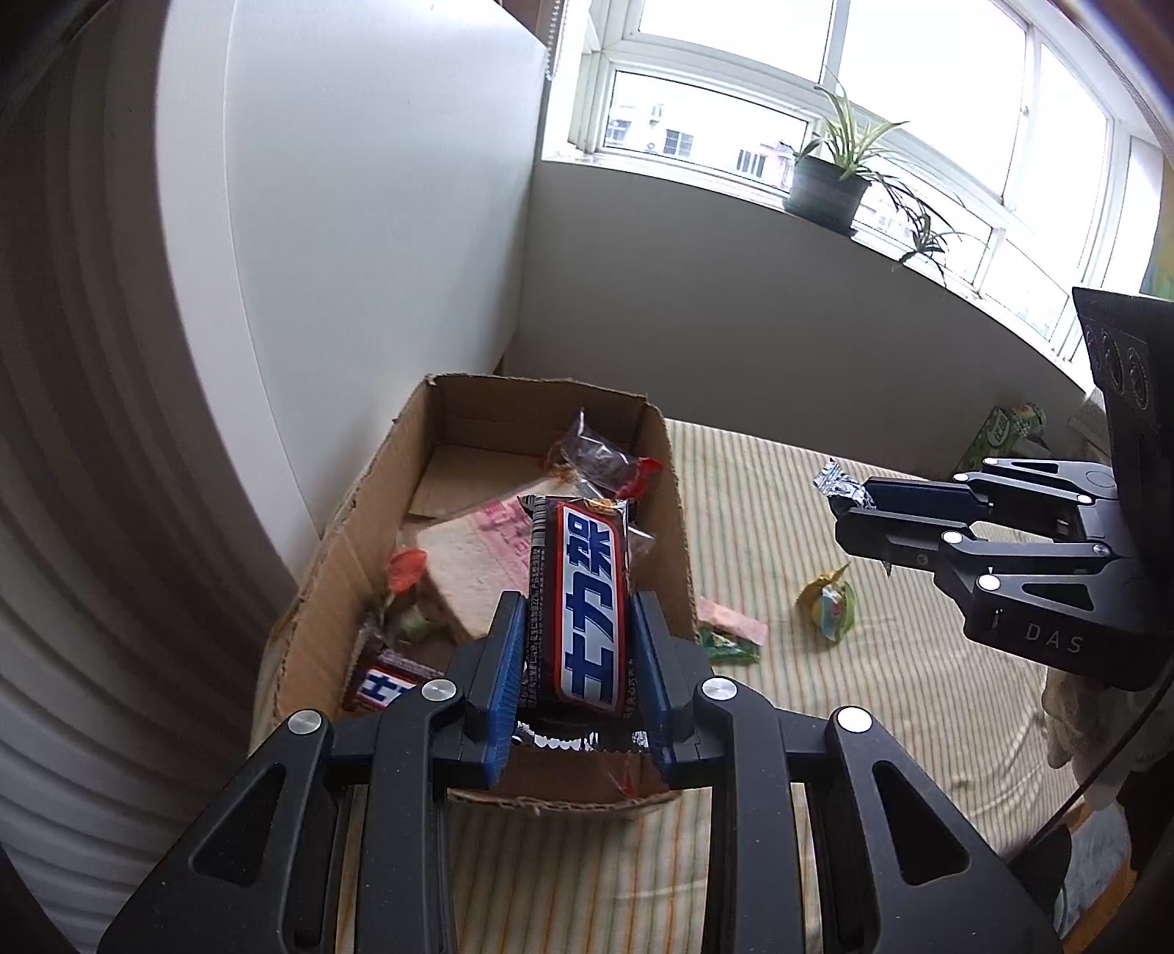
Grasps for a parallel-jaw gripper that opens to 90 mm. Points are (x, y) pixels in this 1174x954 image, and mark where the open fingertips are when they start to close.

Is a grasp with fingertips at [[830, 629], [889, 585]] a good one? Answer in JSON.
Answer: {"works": false, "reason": "finger_hits_object"}

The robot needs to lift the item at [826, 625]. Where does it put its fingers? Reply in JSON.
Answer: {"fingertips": [[810, 649], [831, 563]]}

